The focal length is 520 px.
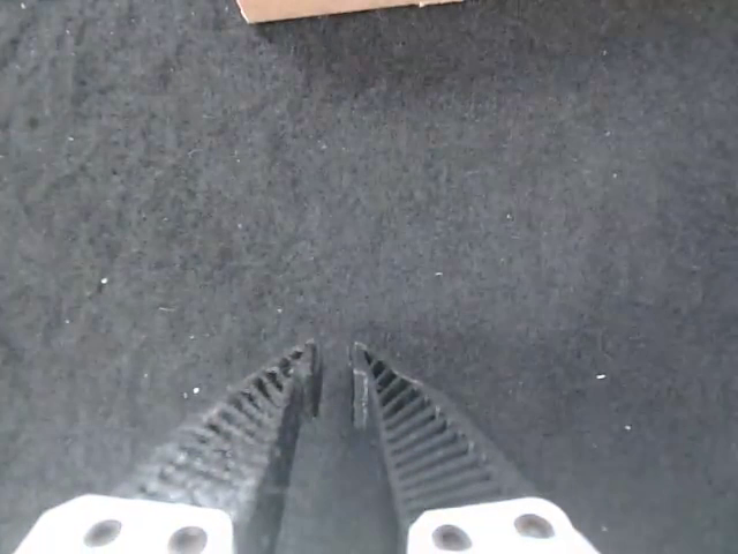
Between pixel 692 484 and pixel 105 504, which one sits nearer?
pixel 105 504

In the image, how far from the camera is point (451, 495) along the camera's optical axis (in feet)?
0.280

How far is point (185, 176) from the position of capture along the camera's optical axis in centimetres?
15.2

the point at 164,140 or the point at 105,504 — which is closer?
the point at 105,504

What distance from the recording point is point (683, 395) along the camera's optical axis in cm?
13.5

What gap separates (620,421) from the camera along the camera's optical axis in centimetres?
13.6

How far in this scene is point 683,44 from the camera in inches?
5.62

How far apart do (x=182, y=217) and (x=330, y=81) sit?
0.058 meters

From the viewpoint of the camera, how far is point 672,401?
0.443 feet

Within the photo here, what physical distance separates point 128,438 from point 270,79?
0.109m

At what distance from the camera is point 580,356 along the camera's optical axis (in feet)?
0.456

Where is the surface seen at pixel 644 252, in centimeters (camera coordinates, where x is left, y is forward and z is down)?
(-7.5, 14.0, -0.5)

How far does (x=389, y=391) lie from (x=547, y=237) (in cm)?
6.5

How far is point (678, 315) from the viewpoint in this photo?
0.450 feet

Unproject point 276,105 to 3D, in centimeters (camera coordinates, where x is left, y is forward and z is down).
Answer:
(2.5, 15.2, -4.8)

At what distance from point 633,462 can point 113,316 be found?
146 millimetres

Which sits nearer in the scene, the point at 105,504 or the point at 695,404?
the point at 105,504

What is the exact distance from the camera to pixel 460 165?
0.147 metres

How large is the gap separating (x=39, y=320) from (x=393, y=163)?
111 mm

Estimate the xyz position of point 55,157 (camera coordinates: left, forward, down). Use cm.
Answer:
(9.1, 15.6, -3.4)
